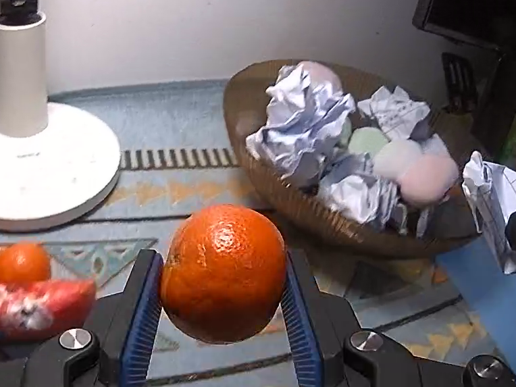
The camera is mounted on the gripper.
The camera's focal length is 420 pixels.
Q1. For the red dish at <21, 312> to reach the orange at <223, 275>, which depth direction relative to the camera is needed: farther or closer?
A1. closer

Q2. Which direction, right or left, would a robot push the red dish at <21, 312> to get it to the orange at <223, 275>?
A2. right

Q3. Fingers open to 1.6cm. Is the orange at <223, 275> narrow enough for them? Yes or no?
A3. No.

